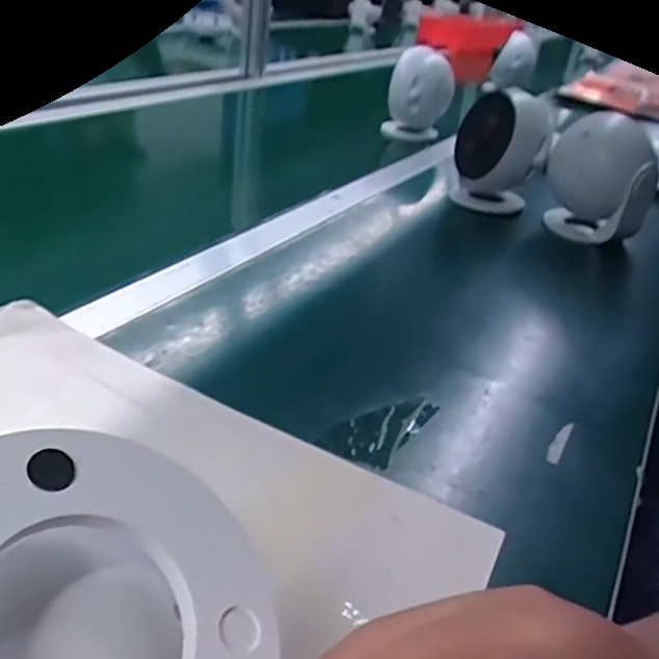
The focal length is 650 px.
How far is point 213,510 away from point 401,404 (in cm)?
26.7

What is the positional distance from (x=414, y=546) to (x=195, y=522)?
0.19 metres

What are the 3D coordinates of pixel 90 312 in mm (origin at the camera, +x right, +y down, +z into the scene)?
(-174, -13, 471)

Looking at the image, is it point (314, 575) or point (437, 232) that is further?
point (437, 232)

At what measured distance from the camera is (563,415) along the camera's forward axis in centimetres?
44.2

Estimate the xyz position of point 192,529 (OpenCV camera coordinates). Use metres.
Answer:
(-0.034, 0.050, 0.162)

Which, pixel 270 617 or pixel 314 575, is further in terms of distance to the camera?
pixel 314 575

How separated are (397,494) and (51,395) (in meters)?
0.21

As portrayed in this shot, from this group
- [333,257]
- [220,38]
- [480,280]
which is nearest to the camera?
[333,257]

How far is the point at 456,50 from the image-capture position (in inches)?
72.94

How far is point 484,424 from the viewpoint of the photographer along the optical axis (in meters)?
0.42

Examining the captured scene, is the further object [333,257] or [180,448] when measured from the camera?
[333,257]

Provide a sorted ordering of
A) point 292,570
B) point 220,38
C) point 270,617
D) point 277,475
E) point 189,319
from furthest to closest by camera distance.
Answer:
point 220,38 > point 189,319 > point 277,475 > point 292,570 > point 270,617

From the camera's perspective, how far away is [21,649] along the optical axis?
138 millimetres

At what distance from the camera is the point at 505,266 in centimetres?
75.3

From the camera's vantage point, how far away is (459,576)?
0.31 m

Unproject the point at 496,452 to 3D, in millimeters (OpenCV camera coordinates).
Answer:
(103, 76, 398)

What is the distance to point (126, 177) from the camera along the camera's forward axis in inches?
76.45

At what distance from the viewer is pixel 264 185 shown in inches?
51.52

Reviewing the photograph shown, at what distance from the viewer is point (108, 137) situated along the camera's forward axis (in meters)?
1.84

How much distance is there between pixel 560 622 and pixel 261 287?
0.42 m

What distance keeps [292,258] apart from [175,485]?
43.6 centimetres
